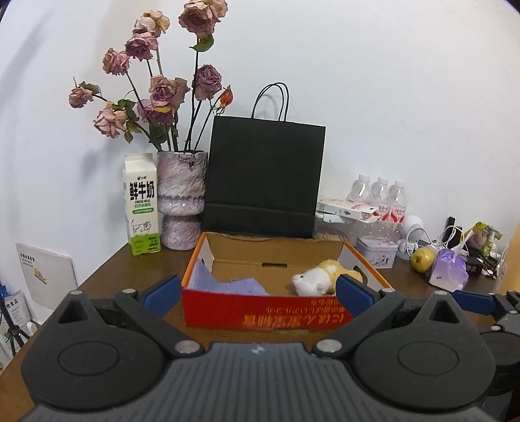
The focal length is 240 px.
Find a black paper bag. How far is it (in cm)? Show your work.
Location: (263, 179)
Edges: (207, 170), (319, 185)
Size in pixels = √((319 − 207)² + (185 − 170)²) = 113 px
Real size ≈ 25.2 cm
Distance = focal length × real size ÷ size in pixels = 240 × 25.2 ÷ 113 = 53.5 cm
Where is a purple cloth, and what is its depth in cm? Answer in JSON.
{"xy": [224, 286], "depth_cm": 43.0}
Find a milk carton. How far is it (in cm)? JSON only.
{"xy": [141, 204], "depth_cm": 49.7}
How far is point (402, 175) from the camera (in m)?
0.640
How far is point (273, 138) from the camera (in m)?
0.508
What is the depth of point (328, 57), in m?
0.548
